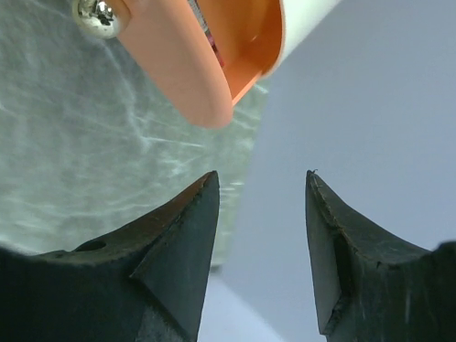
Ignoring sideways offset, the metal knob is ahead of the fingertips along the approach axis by 5cm.
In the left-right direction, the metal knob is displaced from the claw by 7cm to the left.
